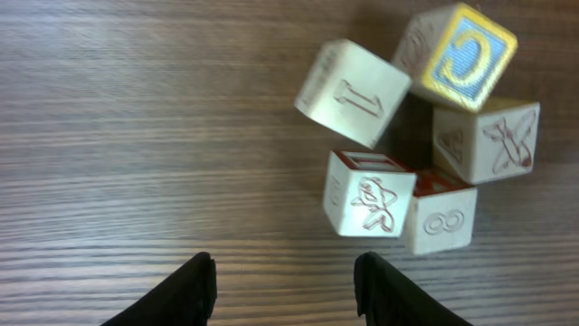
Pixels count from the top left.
do i go right to grab the yellow cube at (455, 51)? (Y/N) Y
How much farther forward along the approach axis is the white cube at (353, 93) than the fingertips (centimeters)? 3.6
how far is the yellow cube at (455, 51) in front of gripper along the direction its pointing
Answer in centimeters. 4.3
What distance along the pointing axis separates the jaws from the red-and-white cube at (441, 212) (centimeters)? 3.5
Left/right offset of the red-and-white cube at (441, 212) with respect to the end effector (centimeters)? right: 6.6
Does reaching the white cube at (353, 93) mean moving the hand left or right? right
